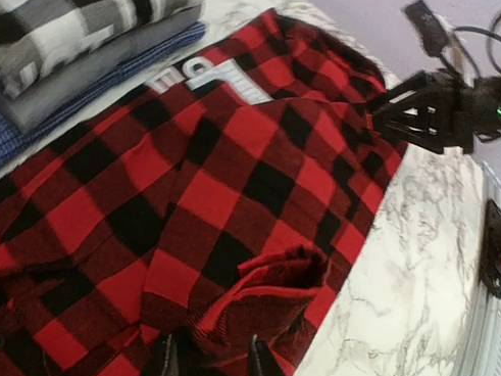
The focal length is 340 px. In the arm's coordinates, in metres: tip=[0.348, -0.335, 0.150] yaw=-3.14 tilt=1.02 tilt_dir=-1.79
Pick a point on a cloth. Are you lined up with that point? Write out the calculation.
Cloth: pixel (32, 1)
Spot straight below the gripper: (143, 361)
Error right in the image: about -0.126 m
Error up in the image: about 0.225 m
Image right, in the arm's axes = (cos(yaw), sin(yaw)) = (cos(-3.14), sin(-3.14)) = (-1.000, -0.002)
Image up, in the arm's axes = (-sin(yaw), cos(yaw)) = (0.002, -1.000)
Move = error right * image right + error up * image up = -0.126 * (-1.000, -0.002) + 0.225 * (0.002, -1.000) = (0.126, -0.225) m
Goal = tip + move = (0.348, -0.335) + (0.126, -0.225) = (0.474, -0.560) m
Length of the move = sqrt(0.126^2 + (-0.225)^2) = 0.258 m
Lined up (within 0.02 m)? 0.258 >= 0.02, so no
